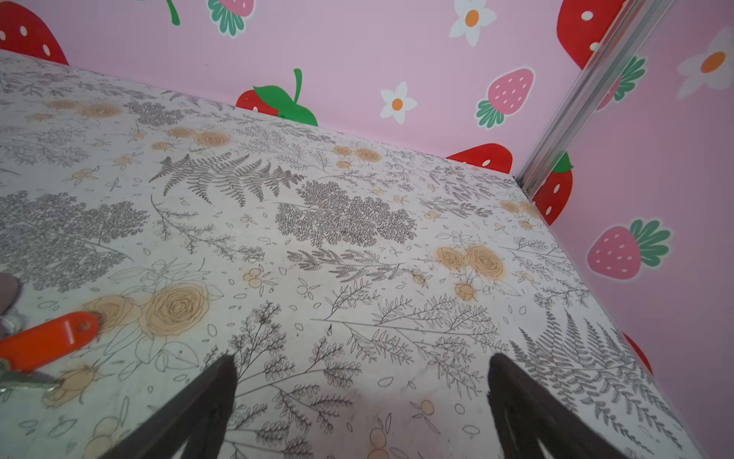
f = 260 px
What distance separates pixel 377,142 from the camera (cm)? roughly 44.4 cm
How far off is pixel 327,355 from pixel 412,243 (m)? roughly 0.141 m
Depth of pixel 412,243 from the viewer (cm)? roughly 27.5 cm
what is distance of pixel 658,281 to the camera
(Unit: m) roughly 0.276 m
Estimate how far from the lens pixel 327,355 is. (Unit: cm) roughly 17.6 cm
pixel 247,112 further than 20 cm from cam yes
